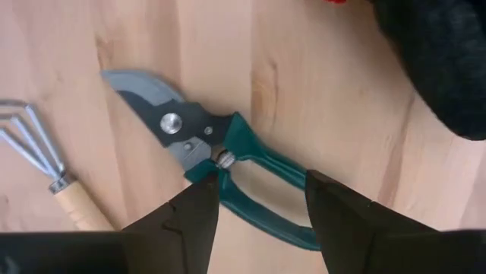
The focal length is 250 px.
Which way does the pruning shears near <221, 163> slide in the picture if it's pulled away from the wooden-handled mini rake near <45, 163>, left or right?
right
After an up-down flip of the picture, where would the wooden-handled mini rake near <45, 163> sit relative to the pruning shears near <221, 163>: left or right?
left
